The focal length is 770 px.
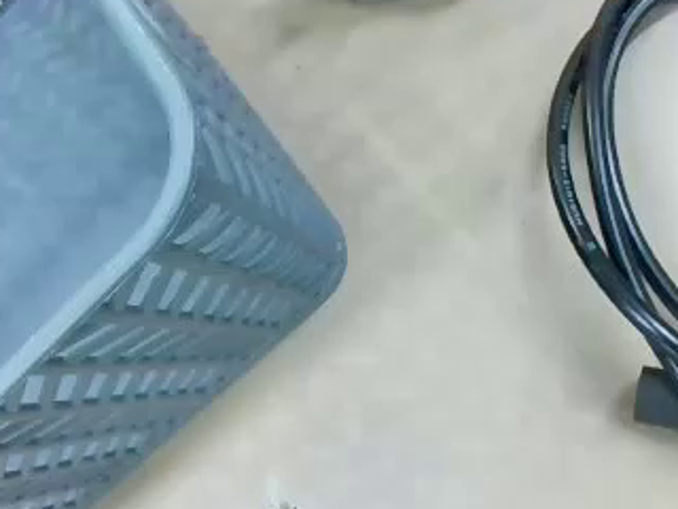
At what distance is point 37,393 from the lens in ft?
0.49

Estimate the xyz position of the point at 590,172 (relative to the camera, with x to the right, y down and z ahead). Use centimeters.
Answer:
(7.2, -2.4, 21.3)

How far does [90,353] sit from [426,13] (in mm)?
170

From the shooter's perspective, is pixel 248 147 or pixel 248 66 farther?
pixel 248 66

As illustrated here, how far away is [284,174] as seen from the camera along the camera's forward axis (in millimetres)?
222

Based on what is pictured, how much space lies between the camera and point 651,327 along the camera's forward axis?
0.19 metres

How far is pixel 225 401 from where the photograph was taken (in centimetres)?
25.9

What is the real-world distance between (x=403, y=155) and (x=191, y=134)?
13.0 centimetres

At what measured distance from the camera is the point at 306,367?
25.2cm

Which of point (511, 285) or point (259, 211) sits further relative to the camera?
point (511, 285)

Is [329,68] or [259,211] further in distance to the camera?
[329,68]

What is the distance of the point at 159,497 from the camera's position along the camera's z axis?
261 mm

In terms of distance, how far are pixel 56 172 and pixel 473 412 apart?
0.18 m

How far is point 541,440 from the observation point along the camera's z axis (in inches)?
8.83

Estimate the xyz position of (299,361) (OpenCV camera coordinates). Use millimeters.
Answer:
(-13, 35, 253)

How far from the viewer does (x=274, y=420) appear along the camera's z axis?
25.2 centimetres

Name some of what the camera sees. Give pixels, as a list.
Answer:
- cables [583, 191]

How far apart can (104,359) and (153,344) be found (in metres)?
0.02
